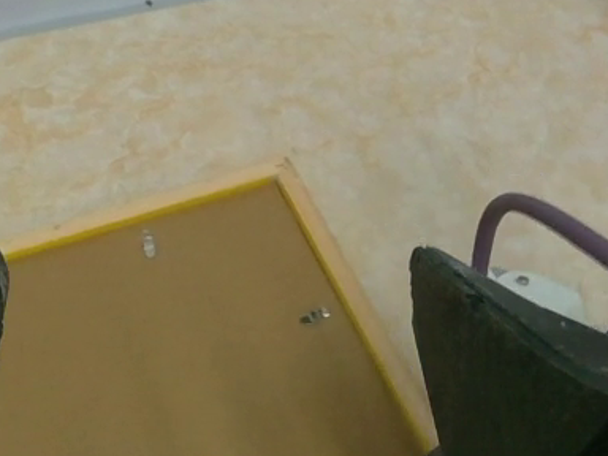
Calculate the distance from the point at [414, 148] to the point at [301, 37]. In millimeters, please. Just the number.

161

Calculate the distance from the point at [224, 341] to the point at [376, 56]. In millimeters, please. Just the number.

331

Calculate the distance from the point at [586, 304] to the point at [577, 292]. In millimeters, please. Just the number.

11

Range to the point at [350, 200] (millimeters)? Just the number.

572

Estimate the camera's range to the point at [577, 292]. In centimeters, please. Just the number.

56.0

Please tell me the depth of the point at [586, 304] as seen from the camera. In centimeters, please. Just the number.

55.6

